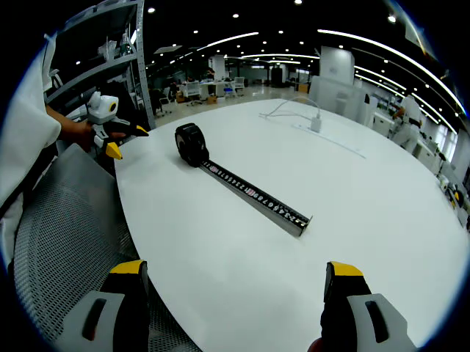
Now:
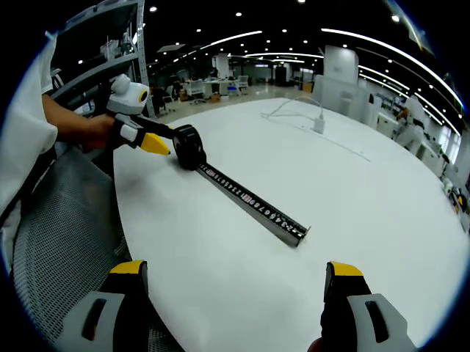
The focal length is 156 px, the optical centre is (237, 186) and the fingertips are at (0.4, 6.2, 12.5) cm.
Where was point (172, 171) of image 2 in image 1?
[176, 168]
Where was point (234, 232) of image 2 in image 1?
[239, 223]
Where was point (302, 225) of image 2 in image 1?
[304, 215]
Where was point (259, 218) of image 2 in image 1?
[263, 210]
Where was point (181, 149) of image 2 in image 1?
[185, 147]
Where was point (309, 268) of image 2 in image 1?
[312, 257]
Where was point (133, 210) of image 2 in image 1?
[136, 205]
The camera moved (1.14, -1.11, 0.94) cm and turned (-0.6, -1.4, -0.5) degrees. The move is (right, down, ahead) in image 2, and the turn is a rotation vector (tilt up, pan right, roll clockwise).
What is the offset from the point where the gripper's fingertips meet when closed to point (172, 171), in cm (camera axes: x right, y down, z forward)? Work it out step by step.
In image 1: (176, 168)
Lens distortion: small
Corrected for the turn = (176, 168) rotated by (0.6, 1.4, 0.5) degrees = (180, 166)
Shift in x = 180 - 172 = 8 px, too small to triangulate
Depth ≈ 30.0 cm
Right of the camera ≈ -13.1 cm
Down from the camera ≈ -3.0 cm
Offset = (right, down, depth) - fingertips = (-13.1, -3.0, 30.0) - (0.4, 6.2, 12.5) = (-13.5, -9.2, 17.5) cm
If I closed now, would that point be between the fingertips? no
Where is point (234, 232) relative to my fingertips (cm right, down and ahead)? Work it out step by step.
In image 1: (239, 223)
Lens distortion: small
Corrected for the turn = (239, 223) rotated by (0.6, 1.4, 0.5) degrees = (242, 221)
Shift in y = 221 - 232 = -11 px
Pixels from centre = 221 - 186 = 35 px
Depth = (focal length × move down - pixels from centre × move ahead) / shift = (156 × (-1.11) - 35 × 0.94) / (-11) = (-173.16 - 32.9) / (-11) = -206.06 / (-11) = 18.7 cm
Right of the camera = (x - centre x) × depth / focal length = (234 - 237) × 18.7 / 156 = -0.4 cm
Down from the camera = (y - centre y) × depth / focal length = (232 - 186) × 18.7 / 156 = 5.5 cm
Offset = (right, down, depth) - fingertips = (-0.4, 5.5, 18.7) - (0.4, 6.2, 12.5) = (-0.8, -0.7, 6.2) cm
If I closed now, would that point be between the fingertips? no
